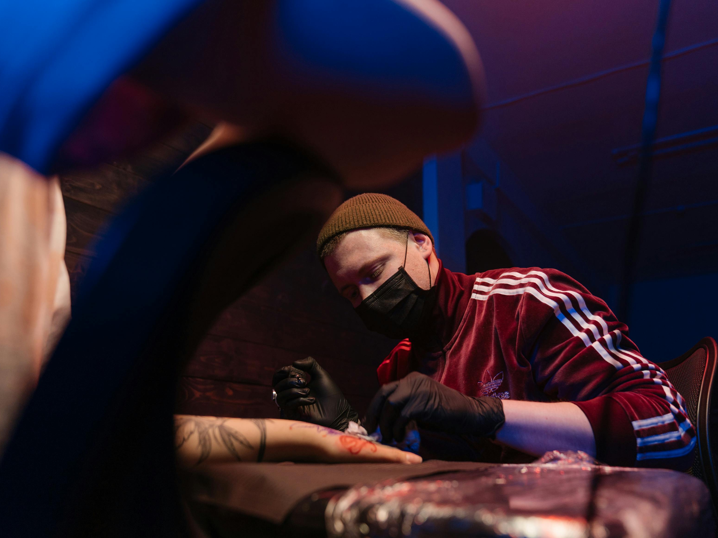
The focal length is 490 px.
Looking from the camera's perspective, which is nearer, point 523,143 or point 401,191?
point 401,191

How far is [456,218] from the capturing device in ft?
9.24

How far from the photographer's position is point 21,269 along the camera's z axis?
0.64 m

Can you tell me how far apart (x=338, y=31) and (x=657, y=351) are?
674cm

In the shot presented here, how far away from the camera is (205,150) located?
52 centimetres

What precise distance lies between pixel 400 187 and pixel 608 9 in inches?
53.3

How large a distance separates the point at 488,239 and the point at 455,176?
3.15ft

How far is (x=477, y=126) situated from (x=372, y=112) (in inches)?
4.6

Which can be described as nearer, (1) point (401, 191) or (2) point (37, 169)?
(2) point (37, 169)

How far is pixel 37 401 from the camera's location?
420 millimetres

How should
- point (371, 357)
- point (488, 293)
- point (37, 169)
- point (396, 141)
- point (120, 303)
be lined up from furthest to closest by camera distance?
1. point (371, 357)
2. point (488, 293)
3. point (37, 169)
4. point (396, 141)
5. point (120, 303)

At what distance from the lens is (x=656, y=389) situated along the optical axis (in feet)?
2.90

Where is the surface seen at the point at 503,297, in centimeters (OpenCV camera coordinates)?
(34, 7, 115)

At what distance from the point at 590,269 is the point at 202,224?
6.84 metres

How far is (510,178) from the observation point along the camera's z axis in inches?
156

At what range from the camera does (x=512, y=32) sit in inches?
103

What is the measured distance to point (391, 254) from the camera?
1.27 m

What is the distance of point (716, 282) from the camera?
6234mm

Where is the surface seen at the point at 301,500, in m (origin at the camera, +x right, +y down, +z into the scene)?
(-0.04, 0.17, 0.36)

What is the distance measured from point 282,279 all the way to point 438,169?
1171 mm

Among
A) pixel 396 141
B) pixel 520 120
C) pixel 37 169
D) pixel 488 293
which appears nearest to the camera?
pixel 396 141

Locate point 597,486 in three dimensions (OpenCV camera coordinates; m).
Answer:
(0.18, 0.16, 0.37)

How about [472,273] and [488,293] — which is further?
[472,273]
